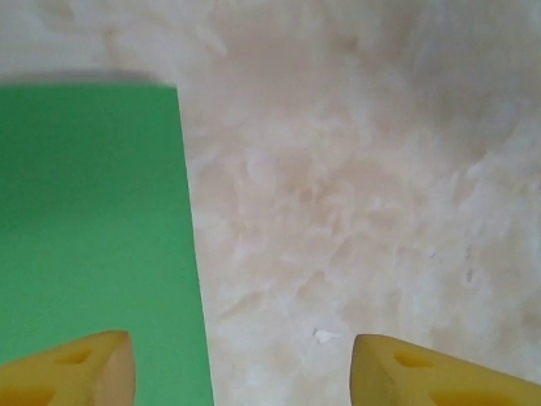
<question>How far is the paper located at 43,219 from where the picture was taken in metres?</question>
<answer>About 0.185 metres</answer>
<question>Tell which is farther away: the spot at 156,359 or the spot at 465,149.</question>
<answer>The spot at 465,149</answer>
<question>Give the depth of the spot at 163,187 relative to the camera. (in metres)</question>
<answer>About 0.211 metres</answer>
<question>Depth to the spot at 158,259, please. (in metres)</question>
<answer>About 0.208 metres</answer>
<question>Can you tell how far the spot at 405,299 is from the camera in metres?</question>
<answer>About 0.285 metres</answer>
